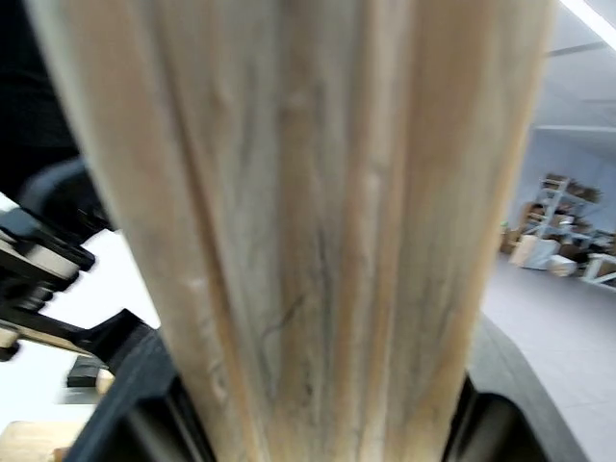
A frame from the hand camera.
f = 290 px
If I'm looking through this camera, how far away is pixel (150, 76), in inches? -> Looks like 1.5 inches.
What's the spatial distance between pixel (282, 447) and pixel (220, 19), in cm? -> I'd say 8.2 centimetres.
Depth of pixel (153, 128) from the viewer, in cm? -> Maybe 4.1 centimetres.
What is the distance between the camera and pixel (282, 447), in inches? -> The camera is 2.7 inches from pixel (282, 447).
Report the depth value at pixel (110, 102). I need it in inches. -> The camera is 1.6 inches from pixel (110, 102).
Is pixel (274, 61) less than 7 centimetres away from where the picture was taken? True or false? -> True
